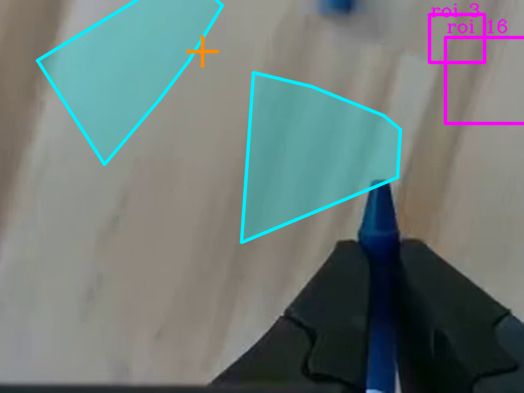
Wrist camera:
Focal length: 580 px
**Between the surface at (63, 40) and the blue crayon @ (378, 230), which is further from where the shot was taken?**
surface at (63, 40)

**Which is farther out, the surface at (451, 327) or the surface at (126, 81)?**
surface at (126, 81)

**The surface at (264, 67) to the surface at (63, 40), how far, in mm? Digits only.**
47

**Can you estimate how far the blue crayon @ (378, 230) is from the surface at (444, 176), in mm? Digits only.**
47

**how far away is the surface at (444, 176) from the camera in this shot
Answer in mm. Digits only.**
138

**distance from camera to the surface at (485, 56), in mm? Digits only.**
133

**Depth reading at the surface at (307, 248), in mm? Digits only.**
142

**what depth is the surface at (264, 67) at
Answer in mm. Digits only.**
138

